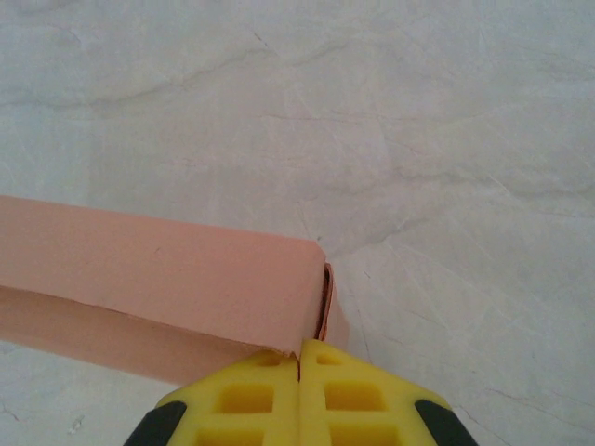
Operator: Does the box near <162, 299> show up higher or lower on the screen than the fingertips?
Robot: higher
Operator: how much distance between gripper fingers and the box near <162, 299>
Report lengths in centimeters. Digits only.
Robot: 3.7
